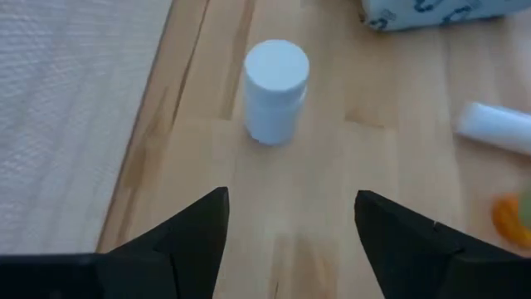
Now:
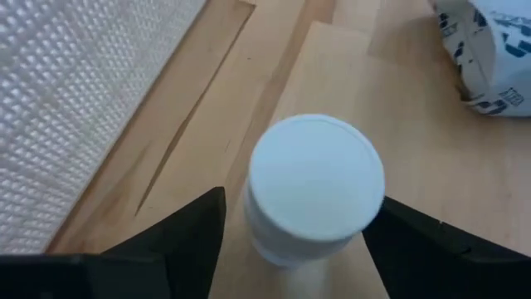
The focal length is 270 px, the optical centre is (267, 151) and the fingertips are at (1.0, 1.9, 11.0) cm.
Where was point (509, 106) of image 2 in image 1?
[389, 22]
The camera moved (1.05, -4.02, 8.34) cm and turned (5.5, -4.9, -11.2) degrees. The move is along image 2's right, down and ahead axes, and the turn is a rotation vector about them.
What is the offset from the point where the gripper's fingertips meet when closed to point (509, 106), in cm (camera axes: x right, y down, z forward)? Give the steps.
Same point in image 1: (389, 22)
Lens distortion: small
With the camera's turn undone = (389, 22) rotated by (-5.5, 4.9, 11.2) degrees = (434, 75)
Disparity in x = 434 - 509 = -75 px
Pixels from centre = 434 - 267 = 167 px
Depth = (focal length · move right - pixels from centre · move ahead) / disparity = (270 · 1.05 - 167 · 8.34) / (-75) = (283.5 - 1392.78) / (-75) = -1109.28 / (-75) = 14.8 cm
Right of the camera ≈ 13.5 cm
Down from the camera ≈ -2.5 cm
Offset = (right, down, depth) - fingertips = (13.5, -2.5, 14.8) - (1.0, 1.9, 11.0) = (12.5, -4.4, 3.8) cm
Would closing now pinch that exact spot? no
